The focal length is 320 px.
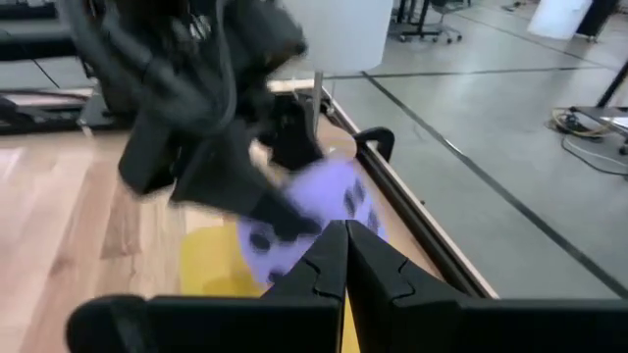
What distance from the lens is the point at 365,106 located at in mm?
2697

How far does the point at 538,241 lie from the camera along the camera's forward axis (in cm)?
160.5

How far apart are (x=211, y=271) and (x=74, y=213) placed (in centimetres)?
20.9

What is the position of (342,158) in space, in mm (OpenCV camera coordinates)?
(41, -28, 475)

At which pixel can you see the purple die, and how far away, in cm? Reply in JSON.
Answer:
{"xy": [316, 212], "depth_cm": 19.4}

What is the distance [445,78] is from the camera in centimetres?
335.0

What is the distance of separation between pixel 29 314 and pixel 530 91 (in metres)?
3.976

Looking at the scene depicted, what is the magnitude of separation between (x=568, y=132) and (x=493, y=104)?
630 mm

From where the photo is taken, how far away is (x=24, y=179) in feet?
1.396

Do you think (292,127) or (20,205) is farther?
(20,205)

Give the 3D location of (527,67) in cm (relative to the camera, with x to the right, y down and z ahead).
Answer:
(257.9, -134.0, 386.7)

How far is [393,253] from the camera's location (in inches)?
3.09

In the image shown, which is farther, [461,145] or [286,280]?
[461,145]

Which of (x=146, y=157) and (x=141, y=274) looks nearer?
(x=146, y=157)

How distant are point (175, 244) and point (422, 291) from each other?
358 mm

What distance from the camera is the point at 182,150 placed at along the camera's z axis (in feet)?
0.555

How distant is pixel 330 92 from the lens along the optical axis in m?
2.712

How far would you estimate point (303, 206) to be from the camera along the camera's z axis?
0.193 metres
